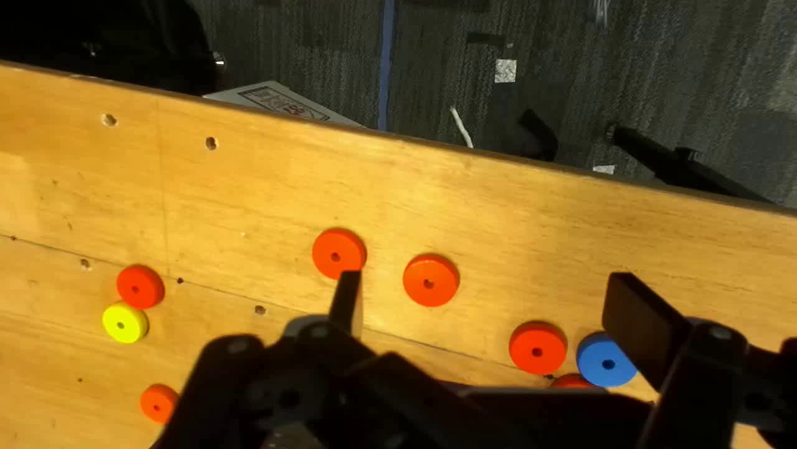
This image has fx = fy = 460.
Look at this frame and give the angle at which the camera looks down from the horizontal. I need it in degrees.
Approx. 66 deg

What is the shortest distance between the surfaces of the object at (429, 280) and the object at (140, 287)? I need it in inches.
Approx. 8.1 inches

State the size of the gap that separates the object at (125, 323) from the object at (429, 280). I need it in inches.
Approx. 9.2 inches

